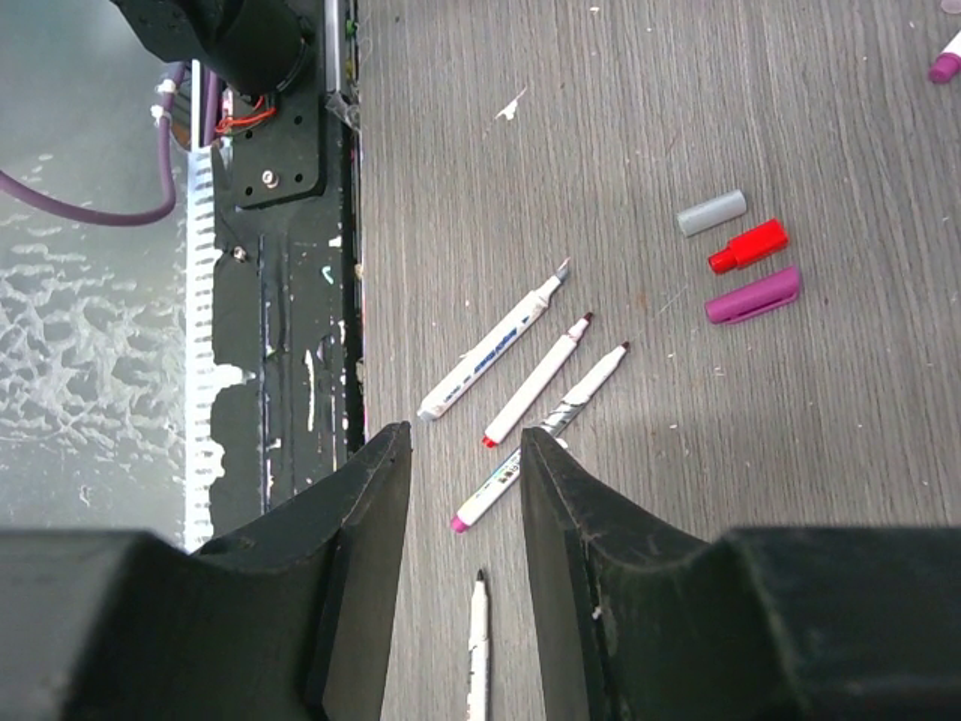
Q: does the gripper need to shift left to line up with the magenta cap @ (778, 289)
(Y/N)
A: N
Q: How far is the short grey pen cap @ (723, 209) displaced sideways from the gripper fingers? I need it in centimeters. Roughly is fine.
A: right by 12 centimetres
Q: Give me the fingertip distance to the small red pen cap @ (762, 241). I need it in centimeters. Roughly is fine.
A: 20 centimetres
